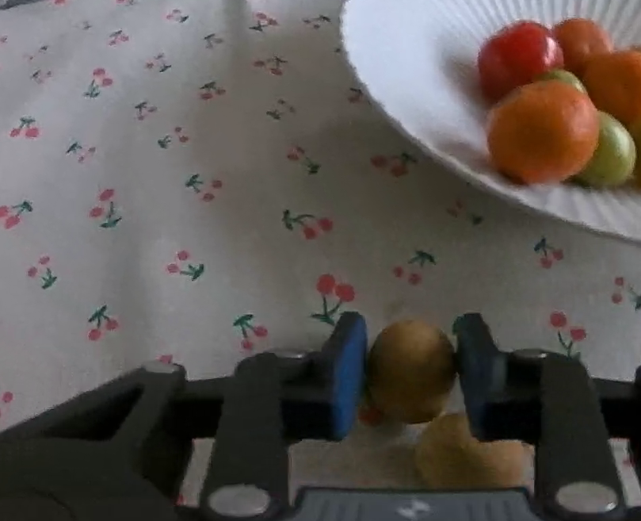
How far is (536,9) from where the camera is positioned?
0.263 metres

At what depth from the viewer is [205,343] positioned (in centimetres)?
17.1

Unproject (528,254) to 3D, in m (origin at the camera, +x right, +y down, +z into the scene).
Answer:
(0.071, -0.001, 0.194)

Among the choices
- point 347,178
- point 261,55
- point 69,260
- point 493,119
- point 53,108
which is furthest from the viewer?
point 261,55

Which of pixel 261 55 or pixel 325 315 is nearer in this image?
pixel 325 315

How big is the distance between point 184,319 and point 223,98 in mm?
105

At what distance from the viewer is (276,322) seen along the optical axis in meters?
0.177

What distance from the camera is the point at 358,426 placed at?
0.157 meters

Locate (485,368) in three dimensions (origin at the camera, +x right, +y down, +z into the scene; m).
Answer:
(0.031, 0.021, 0.110)

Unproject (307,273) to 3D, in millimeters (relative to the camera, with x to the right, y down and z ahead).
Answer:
(-4, 4, 188)

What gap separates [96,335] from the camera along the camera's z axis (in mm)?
173

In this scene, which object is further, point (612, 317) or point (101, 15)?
point (101, 15)

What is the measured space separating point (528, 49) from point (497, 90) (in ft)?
0.070

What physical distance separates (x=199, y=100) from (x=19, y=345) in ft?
0.409

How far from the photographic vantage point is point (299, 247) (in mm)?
194

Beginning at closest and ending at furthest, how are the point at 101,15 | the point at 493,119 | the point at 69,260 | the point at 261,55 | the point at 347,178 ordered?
the point at 493,119 < the point at 69,260 < the point at 347,178 < the point at 261,55 < the point at 101,15

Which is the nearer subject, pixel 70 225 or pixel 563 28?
pixel 70 225

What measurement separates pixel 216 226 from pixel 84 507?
142 mm

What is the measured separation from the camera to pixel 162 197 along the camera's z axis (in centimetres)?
20.5

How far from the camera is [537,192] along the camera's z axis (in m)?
0.165

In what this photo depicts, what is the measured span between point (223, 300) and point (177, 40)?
0.150 meters

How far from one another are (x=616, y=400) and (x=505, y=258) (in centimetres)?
10.6

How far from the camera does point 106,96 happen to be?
0.792ft
